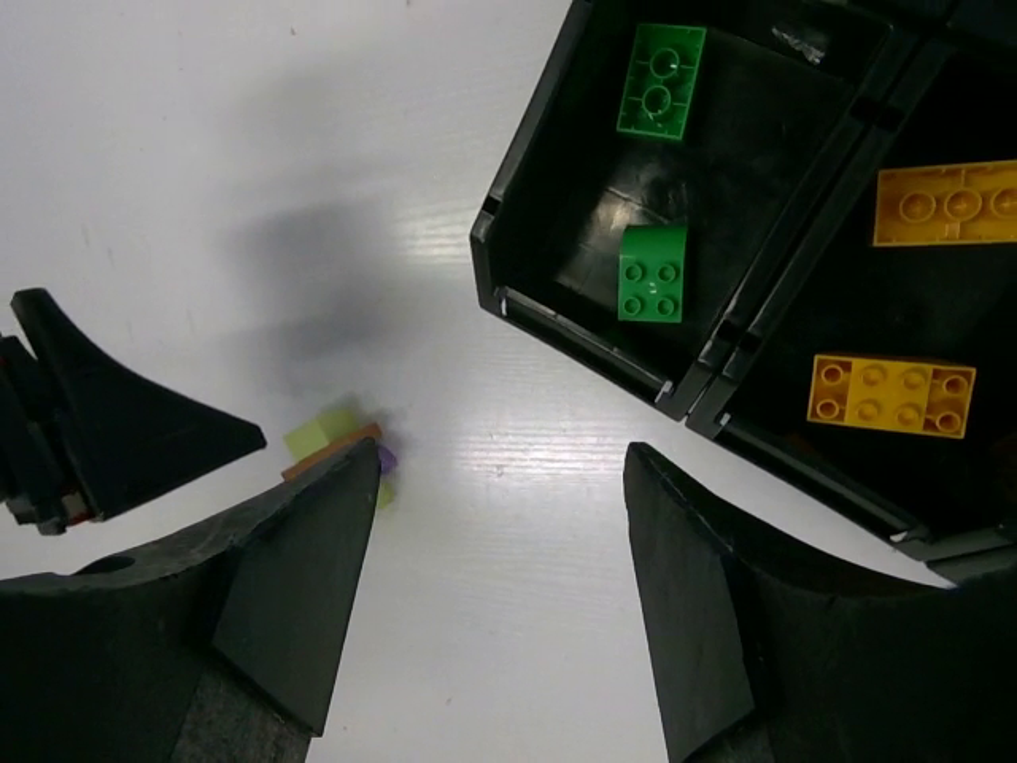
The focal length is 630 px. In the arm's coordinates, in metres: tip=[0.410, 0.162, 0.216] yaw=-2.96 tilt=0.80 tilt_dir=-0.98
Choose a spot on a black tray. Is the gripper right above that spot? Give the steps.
Black tray: pixel (739, 175)
Spot straight below the gripper: (640, 369)
Error right in the image ≈ 0.037 m
Error up in the image ≈ 0.090 m
Image right, in the arm's axes = (cos(yaw), sin(yaw)) = (cos(-2.96), sin(-2.96)) = (-0.984, -0.181)
Image up, in the arm's axes = (-sin(yaw), cos(yaw)) = (0.181, -0.984)
Move = error right × image right + error up × image up = 0.037 × (-0.984, -0.181) + 0.090 × (0.181, -0.984) = (-0.020, -0.095) m
Goal = tip + move = (0.410, 0.162) + (-0.020, -0.095) = (0.390, 0.067) m
Length of the move = √((-0.020)² + (-0.095)²) = 0.097 m
Lined up (within 0.02 m)? 0.097 ≥ 0.02, so no
